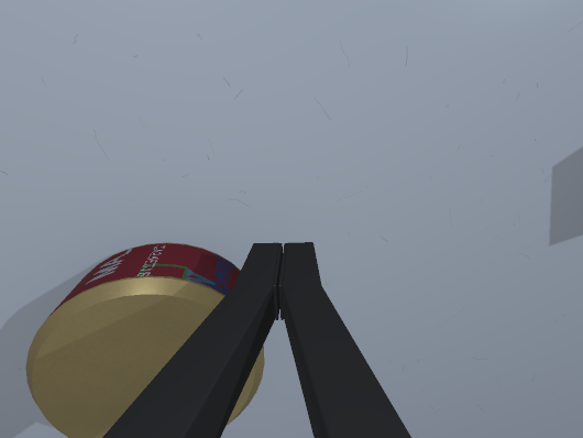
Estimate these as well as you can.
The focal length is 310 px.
Q: Align with pixel column 410, row 186: left or right? Answer in a sentence.
A: In this image, pixel column 410, row 186 sits on the gripper's right.
Q: Right or left: which way to slide the gripper toward pixel column 422, row 404? Answer in a sentence.
A: Pixel column 422, row 404 lies to the gripper's right.
Q: Which would be closer to the fingertips, pixel column 529, row 23 or the can at column 124, row 335? Answer in a sentence.
A: Comparing pixel column 529, row 23 with the can at column 124, row 335, the fingertips are nearer to the can at column 124, row 335.
Q: How far does the hand need to go straight ahead to be even with pixel column 410, row 186? No need to be exact. Answer in a sentence.
A: Along where the gripper points, the separation between its tips and pixel column 410, row 186 is 4 cm.
Q: From the tips of the fingers, how far forward along the approach axis is pixel column 422, row 404? No need to be exact. Answer in a sentence.
A: The approach-axis offset between the TCP and pixel column 422, row 404 is 4 cm.
